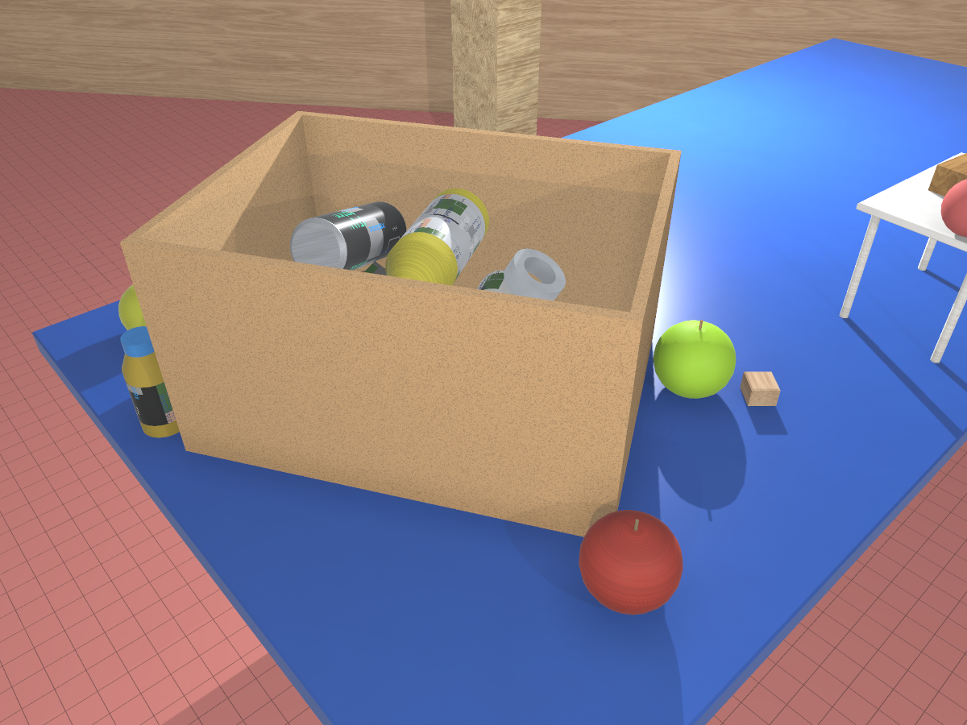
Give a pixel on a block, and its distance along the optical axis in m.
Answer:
(760, 388), 0.776 m

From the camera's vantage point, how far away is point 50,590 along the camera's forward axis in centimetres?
157.5

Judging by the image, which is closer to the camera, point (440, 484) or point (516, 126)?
point (440, 484)

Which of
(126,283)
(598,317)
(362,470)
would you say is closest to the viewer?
(598,317)

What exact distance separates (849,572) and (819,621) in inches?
5.99

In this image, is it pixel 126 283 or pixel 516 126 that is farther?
pixel 516 126

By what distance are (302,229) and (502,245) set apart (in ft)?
0.86

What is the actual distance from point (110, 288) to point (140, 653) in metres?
1.39

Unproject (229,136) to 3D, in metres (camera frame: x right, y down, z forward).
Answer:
(-1.125, -1.000, 3.495)

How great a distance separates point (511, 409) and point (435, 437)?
0.08 metres

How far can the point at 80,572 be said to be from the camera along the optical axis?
161.0 cm

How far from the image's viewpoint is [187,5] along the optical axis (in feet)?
11.89

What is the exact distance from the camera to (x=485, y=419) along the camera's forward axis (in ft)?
2.00

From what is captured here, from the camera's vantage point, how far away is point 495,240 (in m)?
0.85

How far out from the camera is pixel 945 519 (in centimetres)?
171.4

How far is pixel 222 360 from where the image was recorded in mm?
654

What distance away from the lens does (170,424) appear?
75.1 cm

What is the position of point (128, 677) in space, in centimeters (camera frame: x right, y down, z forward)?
(-63.9, 56.8, 142.3)
